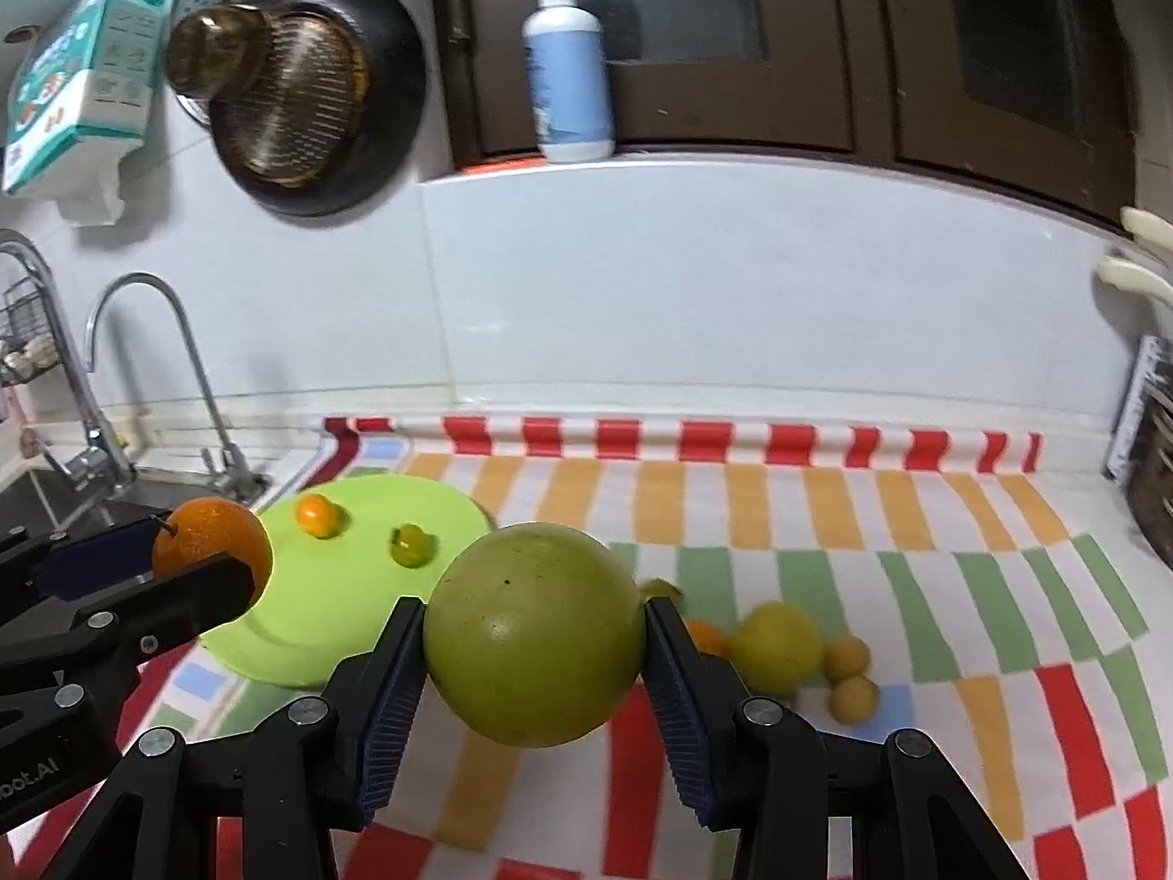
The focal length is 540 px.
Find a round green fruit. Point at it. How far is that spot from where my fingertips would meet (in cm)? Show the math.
Where the fingertips would meet: pixel (537, 613), depth ≈ 12.9 cm
Round green fruit: pixel (533, 621), depth ≈ 9.3 cm
Forward = object depth - fingertip depth = 9.3 - 12.9 = -3.6 cm
Right of the fingertips ≈ -0.1 cm
Down from the fingertips ≈ -0.9 cm
Straight-line distance = √(forward² + right² + down²) = √((-3.6)² + (-0.1)² + (-0.9)²) = 3.7 cm
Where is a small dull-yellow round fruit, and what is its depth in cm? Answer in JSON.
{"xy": [855, 700], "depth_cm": 21.2}
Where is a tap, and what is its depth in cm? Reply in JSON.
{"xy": [233, 481], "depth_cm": 47.9}
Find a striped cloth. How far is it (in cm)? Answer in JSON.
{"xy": [527, 872], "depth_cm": 18.3}
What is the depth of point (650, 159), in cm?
35.5
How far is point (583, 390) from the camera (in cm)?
45.9
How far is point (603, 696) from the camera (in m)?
0.095
